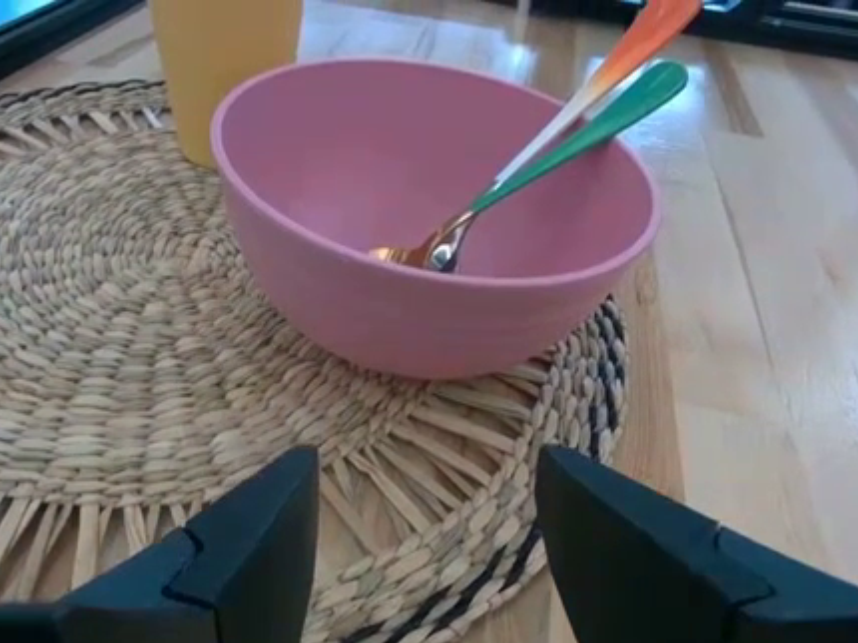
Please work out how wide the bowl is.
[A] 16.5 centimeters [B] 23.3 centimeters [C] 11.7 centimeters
[C] 11.7 centimeters
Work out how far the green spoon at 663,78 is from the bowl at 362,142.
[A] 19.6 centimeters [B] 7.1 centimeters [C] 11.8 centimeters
[C] 11.8 centimeters
